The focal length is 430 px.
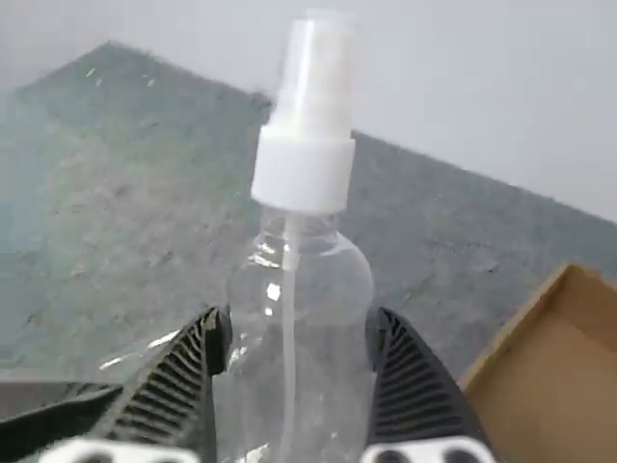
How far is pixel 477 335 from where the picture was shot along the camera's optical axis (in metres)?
0.39

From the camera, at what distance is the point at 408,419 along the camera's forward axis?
0.09m

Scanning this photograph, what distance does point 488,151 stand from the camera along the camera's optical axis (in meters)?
0.55

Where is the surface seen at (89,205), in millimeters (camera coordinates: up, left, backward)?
(29, 251, -481)

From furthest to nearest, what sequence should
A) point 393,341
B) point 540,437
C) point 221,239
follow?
point 221,239 > point 540,437 > point 393,341

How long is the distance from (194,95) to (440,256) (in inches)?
16.66

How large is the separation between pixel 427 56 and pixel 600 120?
198 millimetres

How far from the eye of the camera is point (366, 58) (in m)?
0.56

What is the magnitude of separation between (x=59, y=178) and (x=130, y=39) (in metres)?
0.36

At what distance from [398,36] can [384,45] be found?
0.02m

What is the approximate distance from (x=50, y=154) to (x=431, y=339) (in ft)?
1.62

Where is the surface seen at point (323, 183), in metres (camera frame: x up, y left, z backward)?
(0.012, -0.002, -0.109)

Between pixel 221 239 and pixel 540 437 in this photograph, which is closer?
pixel 540 437

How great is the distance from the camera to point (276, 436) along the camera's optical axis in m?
0.13

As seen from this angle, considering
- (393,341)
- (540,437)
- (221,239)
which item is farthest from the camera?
(221,239)

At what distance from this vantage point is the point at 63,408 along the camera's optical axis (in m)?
0.14

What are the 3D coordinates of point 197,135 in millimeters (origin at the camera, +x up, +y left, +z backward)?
(128, 159, -575)

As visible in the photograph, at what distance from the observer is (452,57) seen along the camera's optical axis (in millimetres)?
500

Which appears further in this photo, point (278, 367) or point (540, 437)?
point (540, 437)

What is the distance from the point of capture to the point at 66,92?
0.64 m

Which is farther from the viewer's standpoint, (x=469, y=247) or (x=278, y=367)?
(x=469, y=247)

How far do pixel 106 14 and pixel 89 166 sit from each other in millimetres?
371

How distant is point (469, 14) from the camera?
0.46 metres
